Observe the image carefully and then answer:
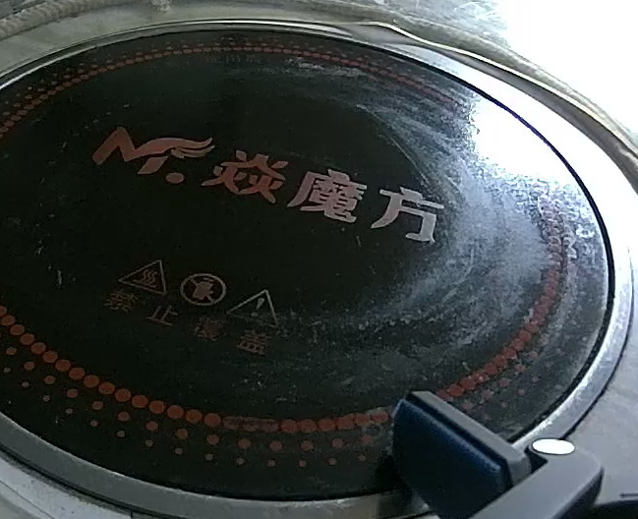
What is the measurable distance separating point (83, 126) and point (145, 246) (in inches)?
2.77

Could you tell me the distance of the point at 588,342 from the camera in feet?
0.634

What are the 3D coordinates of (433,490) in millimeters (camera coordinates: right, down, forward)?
(21, 40, 123)

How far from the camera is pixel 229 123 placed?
10.05 inches

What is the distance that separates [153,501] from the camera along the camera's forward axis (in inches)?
5.55

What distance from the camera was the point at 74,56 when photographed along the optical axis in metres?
0.283

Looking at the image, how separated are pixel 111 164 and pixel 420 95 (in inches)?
5.04

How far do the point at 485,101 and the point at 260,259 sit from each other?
0.138m

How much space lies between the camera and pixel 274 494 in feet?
0.482

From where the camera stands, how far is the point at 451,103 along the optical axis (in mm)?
286

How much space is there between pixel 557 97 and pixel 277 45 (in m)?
0.124

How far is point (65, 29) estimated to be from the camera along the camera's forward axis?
0.987 feet

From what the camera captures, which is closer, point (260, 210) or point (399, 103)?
point (260, 210)

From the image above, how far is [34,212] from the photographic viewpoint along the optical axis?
0.677 ft

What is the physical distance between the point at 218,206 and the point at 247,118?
54 millimetres

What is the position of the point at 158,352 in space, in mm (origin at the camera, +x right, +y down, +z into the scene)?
(-38, 23, 172)

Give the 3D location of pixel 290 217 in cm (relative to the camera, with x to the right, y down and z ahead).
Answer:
(-0.8, -1.2, 21.8)

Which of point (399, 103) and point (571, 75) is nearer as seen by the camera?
point (399, 103)

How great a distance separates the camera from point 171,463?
5.86 inches

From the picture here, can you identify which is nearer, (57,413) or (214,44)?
(57,413)

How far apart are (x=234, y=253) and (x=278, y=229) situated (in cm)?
1.7

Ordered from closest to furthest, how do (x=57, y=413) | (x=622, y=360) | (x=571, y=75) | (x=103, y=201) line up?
(x=57, y=413) → (x=622, y=360) → (x=103, y=201) → (x=571, y=75)

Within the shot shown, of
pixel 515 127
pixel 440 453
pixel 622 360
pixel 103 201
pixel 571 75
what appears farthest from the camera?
pixel 571 75
